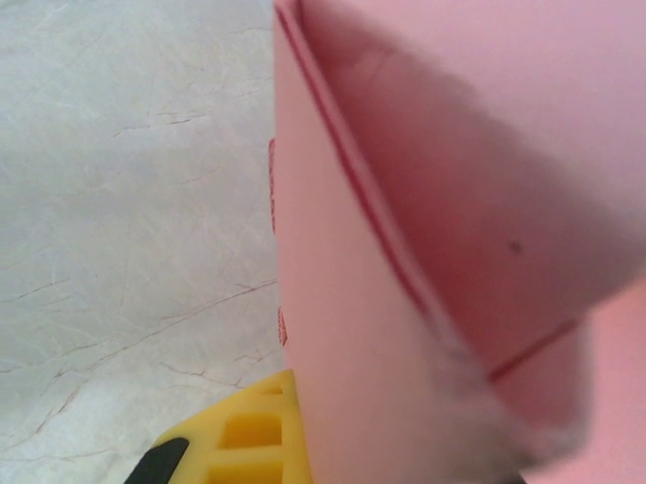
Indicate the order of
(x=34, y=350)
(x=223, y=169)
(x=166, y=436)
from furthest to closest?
1. (x=223, y=169)
2. (x=34, y=350)
3. (x=166, y=436)

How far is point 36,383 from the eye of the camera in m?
0.139

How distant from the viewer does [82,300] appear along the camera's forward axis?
14.8cm

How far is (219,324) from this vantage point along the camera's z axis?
6.42 inches

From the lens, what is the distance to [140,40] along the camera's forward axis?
17.4 centimetres

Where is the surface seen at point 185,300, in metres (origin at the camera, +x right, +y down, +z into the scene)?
(-0.054, 0.023, 0.160)

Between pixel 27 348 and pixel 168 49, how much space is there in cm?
13.6

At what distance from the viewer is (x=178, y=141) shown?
0.172 m

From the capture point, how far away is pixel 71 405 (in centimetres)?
14.1

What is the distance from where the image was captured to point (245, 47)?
0.191m

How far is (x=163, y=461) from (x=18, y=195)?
0.453 ft

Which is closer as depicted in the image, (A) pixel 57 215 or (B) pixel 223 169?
(A) pixel 57 215

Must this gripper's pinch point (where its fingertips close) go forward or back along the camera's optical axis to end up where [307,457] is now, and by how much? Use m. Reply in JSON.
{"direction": "back", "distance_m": 0.036}

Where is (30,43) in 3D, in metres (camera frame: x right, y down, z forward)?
(-0.116, -0.081, 0.159)

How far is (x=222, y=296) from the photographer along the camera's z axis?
0.166 metres

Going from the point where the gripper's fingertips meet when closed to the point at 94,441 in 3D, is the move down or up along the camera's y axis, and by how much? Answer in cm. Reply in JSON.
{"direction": "down", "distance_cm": 3.6}

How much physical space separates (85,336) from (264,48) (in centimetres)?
15.2

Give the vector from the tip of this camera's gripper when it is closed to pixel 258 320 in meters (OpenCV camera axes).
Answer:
(-0.026, -0.002, 0.076)

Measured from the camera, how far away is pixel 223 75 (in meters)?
0.184

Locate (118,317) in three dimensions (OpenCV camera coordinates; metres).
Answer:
(-0.076, 0.028, 0.151)

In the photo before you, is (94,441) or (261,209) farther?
(261,209)

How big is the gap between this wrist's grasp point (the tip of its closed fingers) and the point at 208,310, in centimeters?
8.4

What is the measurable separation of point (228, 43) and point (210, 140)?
2.02 inches

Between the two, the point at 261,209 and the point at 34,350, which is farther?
the point at 261,209

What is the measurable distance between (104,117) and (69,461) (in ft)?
0.431

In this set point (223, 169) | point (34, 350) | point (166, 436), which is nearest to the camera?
point (166, 436)

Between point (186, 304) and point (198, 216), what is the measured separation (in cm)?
3.7
